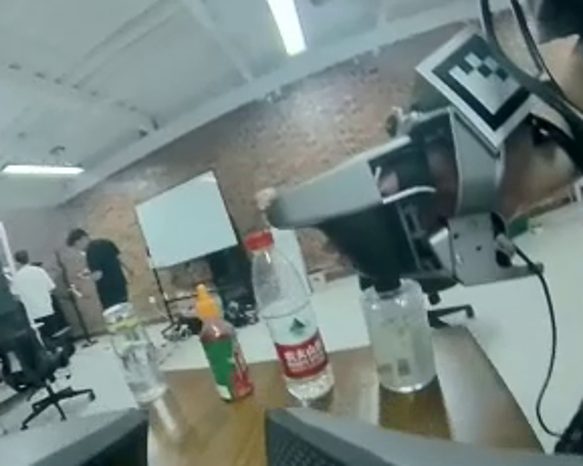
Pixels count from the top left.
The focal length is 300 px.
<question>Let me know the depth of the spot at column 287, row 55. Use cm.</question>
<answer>429.0 cm</answer>
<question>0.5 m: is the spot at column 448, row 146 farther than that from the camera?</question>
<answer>No</answer>
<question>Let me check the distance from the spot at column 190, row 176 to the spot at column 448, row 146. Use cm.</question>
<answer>483.1 cm</answer>
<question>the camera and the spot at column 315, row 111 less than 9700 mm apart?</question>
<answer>Yes</answer>
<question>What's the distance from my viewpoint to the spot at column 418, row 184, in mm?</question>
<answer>226 mm</answer>
